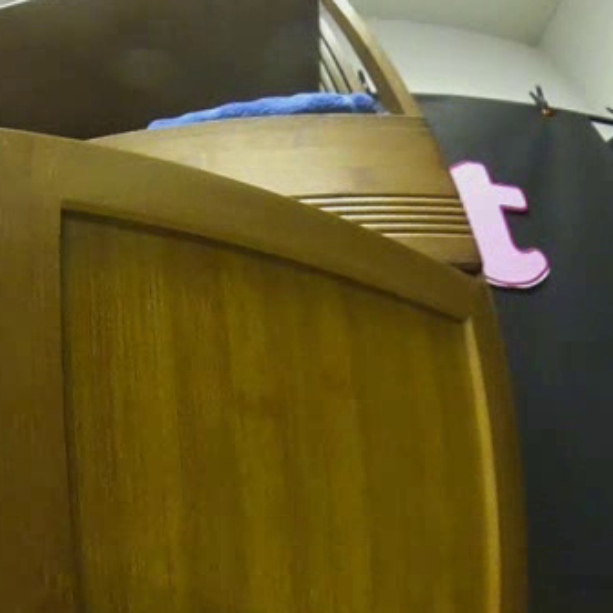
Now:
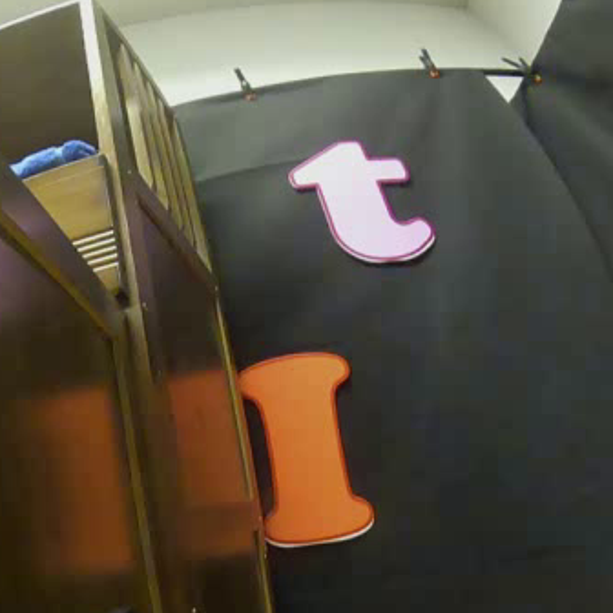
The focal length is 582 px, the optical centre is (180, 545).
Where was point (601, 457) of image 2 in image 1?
out of view
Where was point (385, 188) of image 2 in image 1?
[507, 214]
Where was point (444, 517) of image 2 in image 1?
[544, 543]
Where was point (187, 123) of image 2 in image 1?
hidden
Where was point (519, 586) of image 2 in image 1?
out of view
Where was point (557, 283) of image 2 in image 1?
out of view
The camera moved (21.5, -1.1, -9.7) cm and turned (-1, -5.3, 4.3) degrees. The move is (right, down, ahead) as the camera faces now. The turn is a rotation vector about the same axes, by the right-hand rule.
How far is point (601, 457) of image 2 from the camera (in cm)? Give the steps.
Same point in image 1: out of view, so can't triangulate
Estimated depth ≈ 69.4 cm
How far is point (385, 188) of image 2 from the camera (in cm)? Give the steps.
Same point in image 1: (507, 214)
Lens distortion: too large to triangulate
Estimated depth ≈ 74.3 cm
